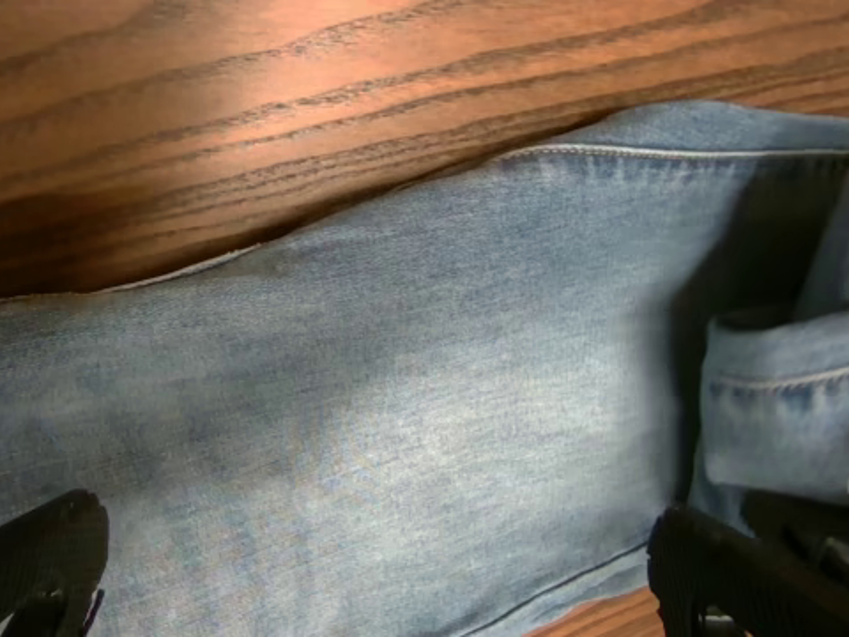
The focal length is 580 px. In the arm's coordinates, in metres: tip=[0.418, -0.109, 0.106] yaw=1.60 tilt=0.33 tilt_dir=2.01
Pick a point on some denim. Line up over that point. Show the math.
Denim: at (377, 416)
Going straight down, the gripper lands at: (283, 318)
Gap right in the image ≈ 0.034 m
Gap up in the image ≈ -0.042 m
Image right, in the arm's axes = (cos(yaw), sin(yaw)) = (cos(1.60), sin(1.60)) = (-0.029, 1.000)
Image up, in the arm's axes = (-sin(yaw), cos(yaw)) = (-1.000, -0.029)
Move = gap right × image right + gap up × image up = 0.034 × (-0.029, 1.000) + (-0.042) × (-1.000, -0.029) = (0.041, 0.035) m
New position = tip + move = (0.418, -0.109) + (0.041, 0.035) = (0.459, -0.074) m
Length of the move = √(0.041² + 0.035²) = 0.054 m
Lined up to begin with (within 0.02 m)? 0.054 ≥ 0.02, so no
